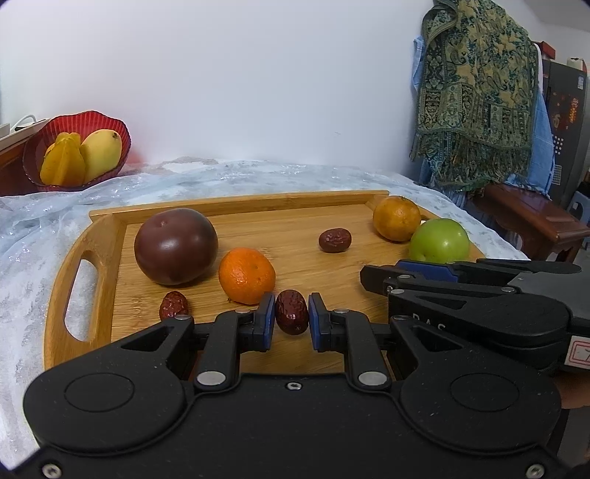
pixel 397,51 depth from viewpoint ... 56.9cm.
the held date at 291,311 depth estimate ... 13.5cm.
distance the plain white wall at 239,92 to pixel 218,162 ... 16.3cm.
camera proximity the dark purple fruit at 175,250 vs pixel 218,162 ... The dark purple fruit at 175,250.
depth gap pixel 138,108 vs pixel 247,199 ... 18.0cm.
